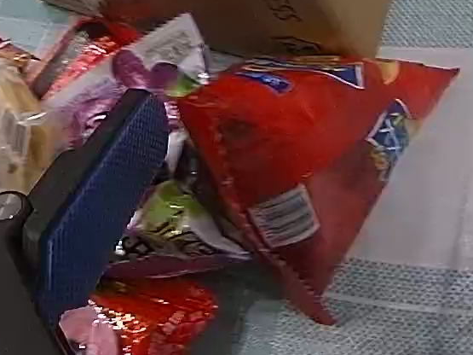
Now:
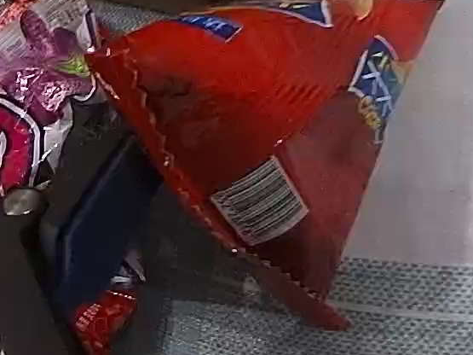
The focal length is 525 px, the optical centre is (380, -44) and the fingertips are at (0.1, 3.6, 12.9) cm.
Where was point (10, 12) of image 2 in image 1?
[91, 50]
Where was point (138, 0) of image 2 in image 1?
[221, 45]
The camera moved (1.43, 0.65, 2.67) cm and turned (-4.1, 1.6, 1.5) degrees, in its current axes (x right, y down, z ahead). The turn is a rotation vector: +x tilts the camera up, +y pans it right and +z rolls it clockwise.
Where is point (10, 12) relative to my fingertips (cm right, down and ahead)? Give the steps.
Same point in image 1: (91, 50)
Lens distortion: too large to triangulate
Depth ≈ 14.6 cm
Right of the camera ≈ -12.6 cm
Down from the camera ≈ 1.9 cm
Offset = (right, down, depth) − fingertips = (-12.6, 1.9, 14.6) − (0.1, 3.6, 12.9) = (-12.7, -1.7, 1.7) cm
Is that point where the fingertips would close? no
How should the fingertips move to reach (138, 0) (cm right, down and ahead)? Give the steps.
Same point in image 1: (221, 45)
Lens distortion: too large to triangulate
Depth ≈ 16.2 cm
Right of the camera ≈ -8.1 cm
Down from the camera ≈ 1.5 cm
Offset = (right, down, depth) − fingertips = (-8.1, 1.5, 16.2) − (0.1, 3.6, 12.9) = (-8.2, -2.1, 3.3) cm
Is that point where the fingertips would close? no
